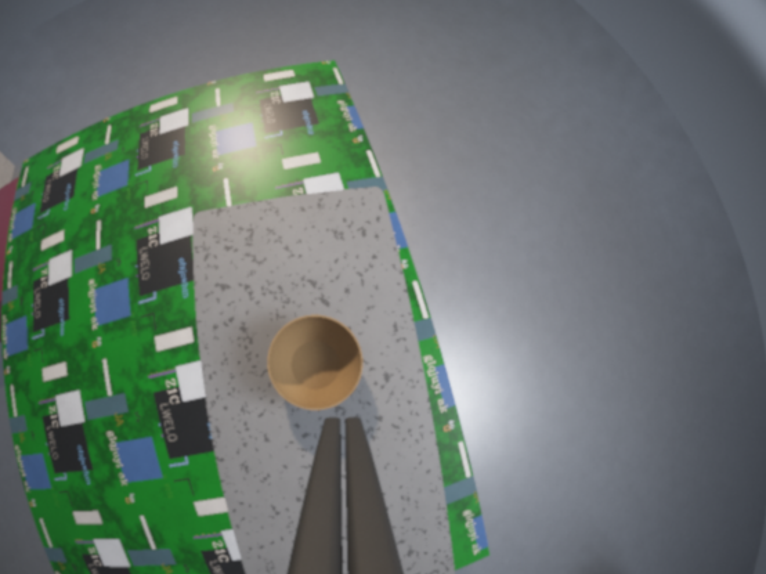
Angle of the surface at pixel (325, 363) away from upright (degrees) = 90
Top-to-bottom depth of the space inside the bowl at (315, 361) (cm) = 5
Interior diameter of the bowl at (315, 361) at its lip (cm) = 11
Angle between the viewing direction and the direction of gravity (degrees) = 20
